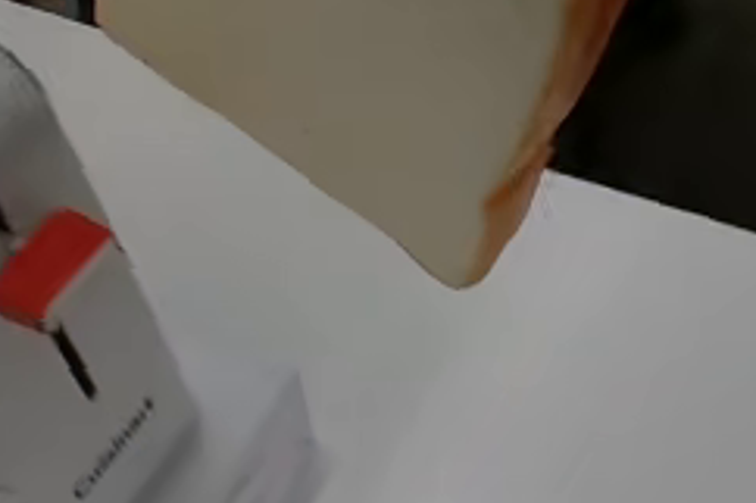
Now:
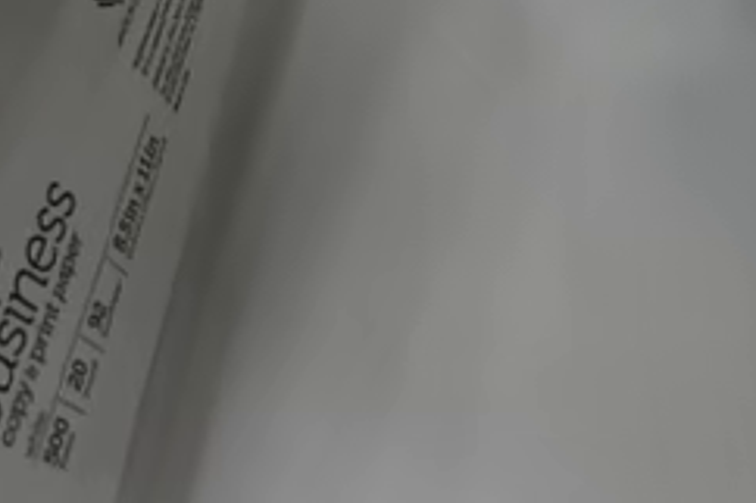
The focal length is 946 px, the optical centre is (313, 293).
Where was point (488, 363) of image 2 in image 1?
out of view
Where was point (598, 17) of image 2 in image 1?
out of view
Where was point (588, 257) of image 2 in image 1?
out of view
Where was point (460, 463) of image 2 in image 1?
out of view
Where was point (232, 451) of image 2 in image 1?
out of view
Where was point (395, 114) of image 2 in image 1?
out of view
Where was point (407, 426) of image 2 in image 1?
out of view
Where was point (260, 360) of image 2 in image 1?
out of view
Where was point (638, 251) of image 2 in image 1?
out of view
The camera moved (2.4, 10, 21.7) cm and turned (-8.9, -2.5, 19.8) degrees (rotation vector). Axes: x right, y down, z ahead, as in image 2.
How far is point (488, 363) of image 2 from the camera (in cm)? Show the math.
Same point in image 1: out of view, so can't triangulate
Depth ≈ 15.4 cm
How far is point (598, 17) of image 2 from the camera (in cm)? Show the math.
Same point in image 1: out of view, so can't triangulate
Depth ≈ 17.7 cm
